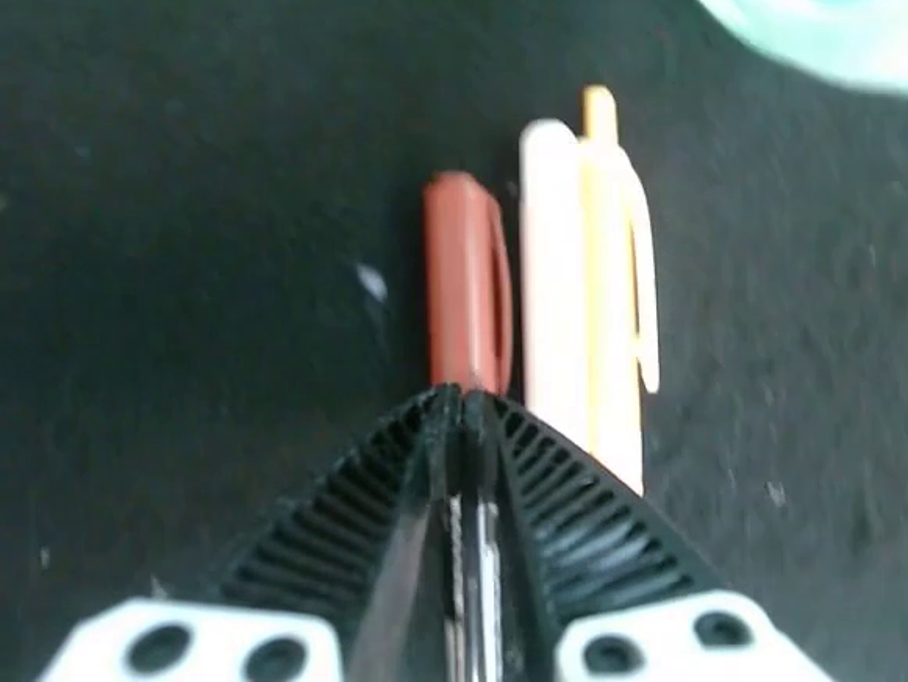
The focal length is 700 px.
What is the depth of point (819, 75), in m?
0.179
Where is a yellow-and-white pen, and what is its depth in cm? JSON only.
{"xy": [608, 324], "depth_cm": 14.9}
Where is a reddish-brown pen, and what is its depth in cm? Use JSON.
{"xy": [466, 283], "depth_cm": 13.5}
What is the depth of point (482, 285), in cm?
13.6
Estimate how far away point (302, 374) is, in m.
0.135
